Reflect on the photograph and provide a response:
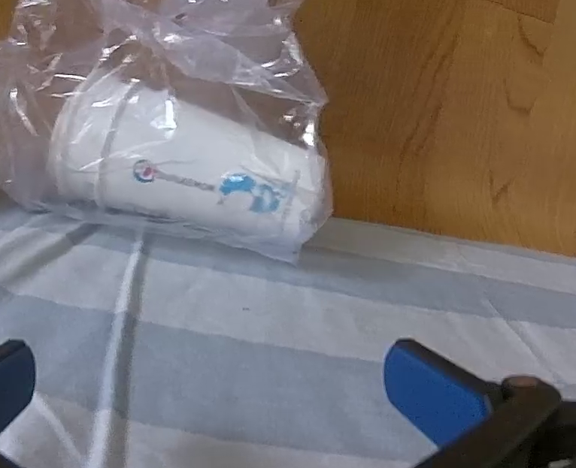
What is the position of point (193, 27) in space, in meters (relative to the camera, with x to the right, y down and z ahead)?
(-0.052, -0.117, 0.300)

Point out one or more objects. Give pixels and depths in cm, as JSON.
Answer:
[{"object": "bagged paper cups", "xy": [189, 179], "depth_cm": 31.5}]

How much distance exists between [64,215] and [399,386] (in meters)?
0.250

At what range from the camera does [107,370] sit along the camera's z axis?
21.1 cm

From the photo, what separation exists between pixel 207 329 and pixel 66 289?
2.83 inches

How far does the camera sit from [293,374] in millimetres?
240

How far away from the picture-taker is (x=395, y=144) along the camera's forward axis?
1.568 feet

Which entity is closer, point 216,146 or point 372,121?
point 216,146

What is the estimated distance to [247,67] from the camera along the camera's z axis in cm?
29.5

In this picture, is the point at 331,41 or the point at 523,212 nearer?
the point at 331,41

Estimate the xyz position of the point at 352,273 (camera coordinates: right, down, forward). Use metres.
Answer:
(0.040, 0.024, 0.343)

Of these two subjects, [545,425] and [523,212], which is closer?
[545,425]

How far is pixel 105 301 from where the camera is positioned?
25.5 centimetres

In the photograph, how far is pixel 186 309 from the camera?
0.266 m

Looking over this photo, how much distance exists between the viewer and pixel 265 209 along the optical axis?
32.3cm

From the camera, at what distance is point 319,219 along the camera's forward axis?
33.1 cm

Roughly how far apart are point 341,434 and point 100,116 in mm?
209

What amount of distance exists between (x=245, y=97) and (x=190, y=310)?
120 millimetres
